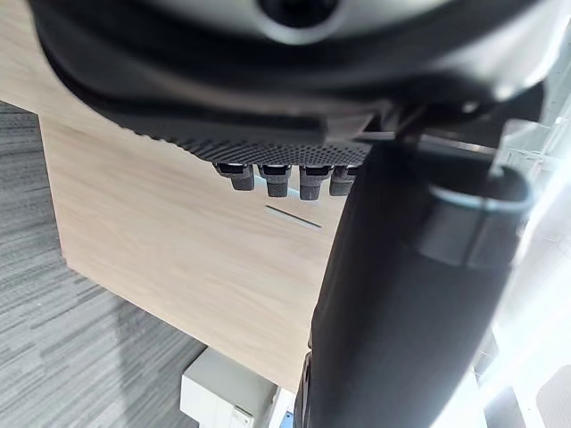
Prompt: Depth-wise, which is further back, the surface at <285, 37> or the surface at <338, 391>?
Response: surface at <338, 391>

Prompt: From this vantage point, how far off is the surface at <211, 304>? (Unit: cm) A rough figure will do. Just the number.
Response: 59

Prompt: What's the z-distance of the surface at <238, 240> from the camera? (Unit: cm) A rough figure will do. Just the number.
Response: 50

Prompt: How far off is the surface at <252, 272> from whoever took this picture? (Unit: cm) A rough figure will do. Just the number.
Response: 52

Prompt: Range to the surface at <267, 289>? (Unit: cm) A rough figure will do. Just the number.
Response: 52

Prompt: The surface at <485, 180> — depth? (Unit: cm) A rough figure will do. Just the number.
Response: 4

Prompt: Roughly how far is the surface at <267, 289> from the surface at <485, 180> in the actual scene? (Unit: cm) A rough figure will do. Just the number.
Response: 50

